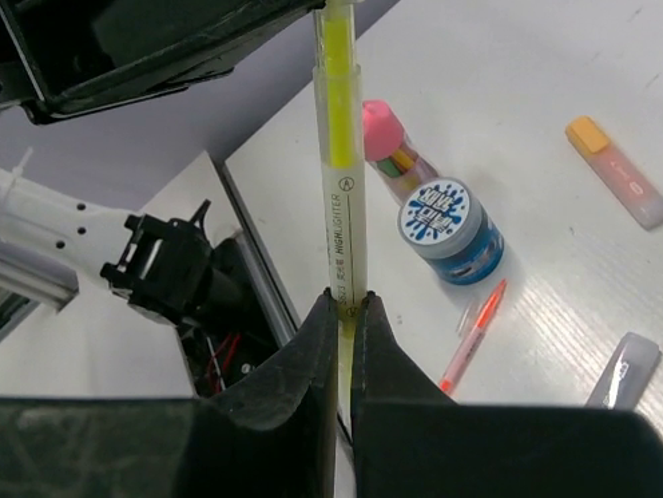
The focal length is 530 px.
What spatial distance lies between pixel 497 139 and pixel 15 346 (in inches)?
29.74

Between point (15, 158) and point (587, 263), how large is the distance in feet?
2.20

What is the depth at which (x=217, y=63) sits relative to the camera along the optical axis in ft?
0.44

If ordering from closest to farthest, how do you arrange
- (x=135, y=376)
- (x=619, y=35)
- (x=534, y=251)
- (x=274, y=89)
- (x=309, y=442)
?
(x=309, y=442), (x=534, y=251), (x=619, y=35), (x=135, y=376), (x=274, y=89)

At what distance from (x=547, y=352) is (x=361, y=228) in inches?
11.42

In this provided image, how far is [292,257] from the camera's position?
568 mm

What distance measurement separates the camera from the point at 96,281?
0.46 meters

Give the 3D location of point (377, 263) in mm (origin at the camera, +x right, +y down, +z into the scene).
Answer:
(44, 13, 498)

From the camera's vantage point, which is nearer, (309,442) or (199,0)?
(309,442)

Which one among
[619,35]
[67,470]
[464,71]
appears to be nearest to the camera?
[67,470]

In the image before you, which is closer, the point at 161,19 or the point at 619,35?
the point at 161,19

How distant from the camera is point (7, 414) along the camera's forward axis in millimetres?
36

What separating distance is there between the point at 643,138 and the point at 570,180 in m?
0.07

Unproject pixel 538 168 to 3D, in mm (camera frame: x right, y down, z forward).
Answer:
(180, -70, 443)

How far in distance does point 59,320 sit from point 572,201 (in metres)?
0.71

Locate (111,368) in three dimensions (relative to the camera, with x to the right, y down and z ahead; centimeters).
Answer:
(-26.5, 14.4, 65.5)

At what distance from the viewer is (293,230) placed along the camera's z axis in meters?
0.59

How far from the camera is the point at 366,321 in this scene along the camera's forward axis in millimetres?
119

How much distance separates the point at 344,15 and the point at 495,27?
0.52 meters

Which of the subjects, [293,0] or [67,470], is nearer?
[67,470]

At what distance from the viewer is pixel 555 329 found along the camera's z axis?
37.2cm

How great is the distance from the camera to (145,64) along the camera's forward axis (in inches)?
4.54

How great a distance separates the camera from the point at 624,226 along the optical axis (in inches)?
14.80
